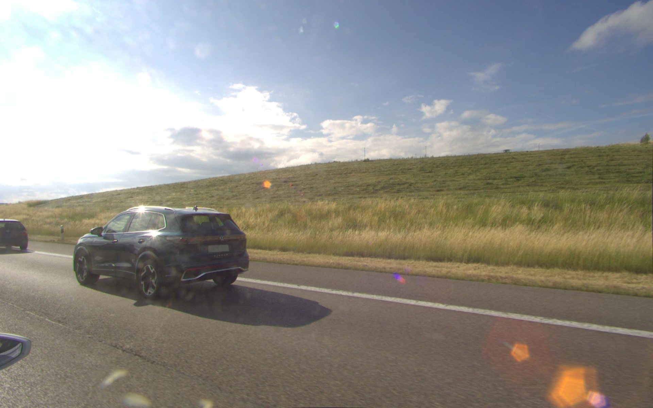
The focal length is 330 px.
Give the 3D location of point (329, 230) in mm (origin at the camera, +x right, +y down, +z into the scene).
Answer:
(166, 1199, 20268)

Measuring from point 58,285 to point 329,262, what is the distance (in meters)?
6.91

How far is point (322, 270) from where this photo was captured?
951 cm

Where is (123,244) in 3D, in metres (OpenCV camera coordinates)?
(-3.95, 0.64, 6.50)

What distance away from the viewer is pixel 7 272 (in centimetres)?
903

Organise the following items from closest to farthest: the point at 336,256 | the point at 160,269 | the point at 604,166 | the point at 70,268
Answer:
the point at 160,269 < the point at 70,268 < the point at 336,256 < the point at 604,166

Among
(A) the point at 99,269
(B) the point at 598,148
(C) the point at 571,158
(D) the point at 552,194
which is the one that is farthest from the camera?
(B) the point at 598,148

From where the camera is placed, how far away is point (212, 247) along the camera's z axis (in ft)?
18.9

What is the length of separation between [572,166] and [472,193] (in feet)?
61.7

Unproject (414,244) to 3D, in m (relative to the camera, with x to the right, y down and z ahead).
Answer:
(3.33, 1.26, 12.68)

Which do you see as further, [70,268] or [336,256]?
[336,256]

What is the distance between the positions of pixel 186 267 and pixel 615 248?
11122 mm

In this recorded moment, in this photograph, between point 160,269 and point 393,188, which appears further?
point 393,188

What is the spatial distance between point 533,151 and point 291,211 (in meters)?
57.6

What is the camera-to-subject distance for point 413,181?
44.6 meters

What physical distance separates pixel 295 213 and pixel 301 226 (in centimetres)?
846

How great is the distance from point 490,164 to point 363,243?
45.4m

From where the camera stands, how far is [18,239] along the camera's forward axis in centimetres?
1555

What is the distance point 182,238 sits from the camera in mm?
5682

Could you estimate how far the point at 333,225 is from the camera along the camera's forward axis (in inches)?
812

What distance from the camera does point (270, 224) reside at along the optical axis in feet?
87.0

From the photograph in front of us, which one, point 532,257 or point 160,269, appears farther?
point 532,257

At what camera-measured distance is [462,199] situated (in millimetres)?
29328
